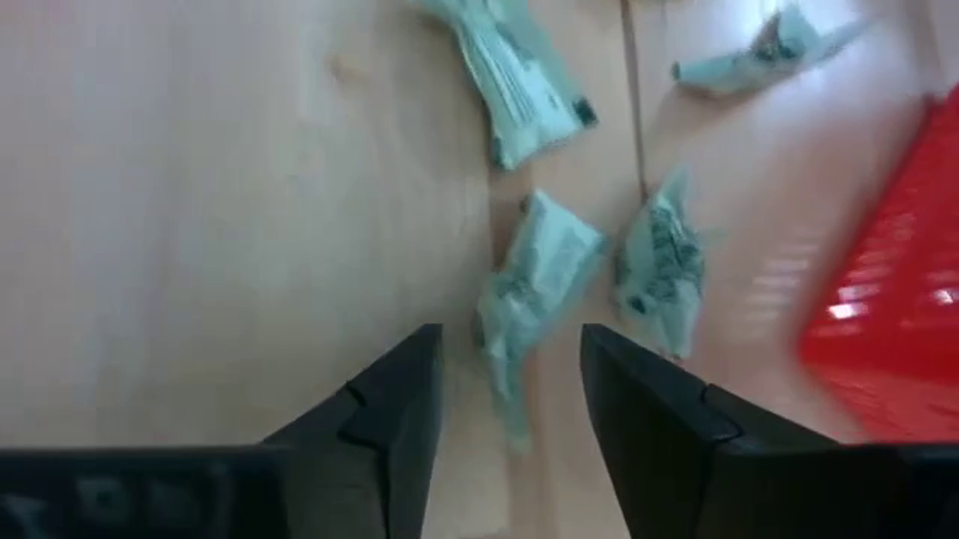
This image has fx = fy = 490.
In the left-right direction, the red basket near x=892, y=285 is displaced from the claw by 9.5 cm to the right.
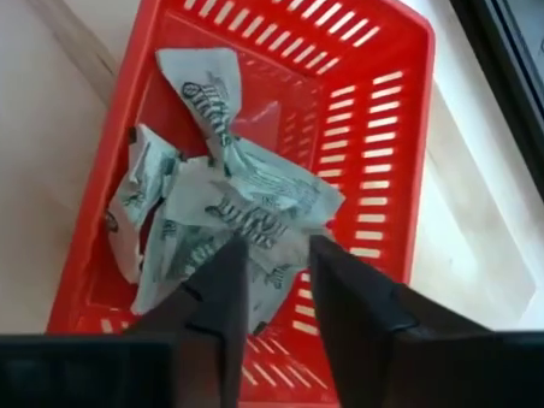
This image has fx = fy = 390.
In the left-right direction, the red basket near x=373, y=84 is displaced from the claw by 4.5 cm to the right.
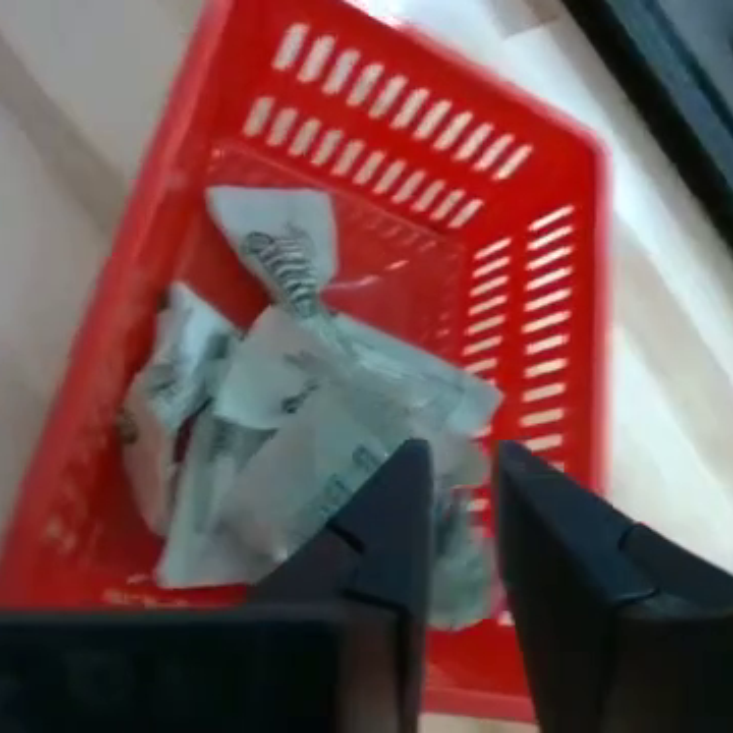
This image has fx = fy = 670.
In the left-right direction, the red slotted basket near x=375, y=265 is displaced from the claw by 2.2 cm to the left.
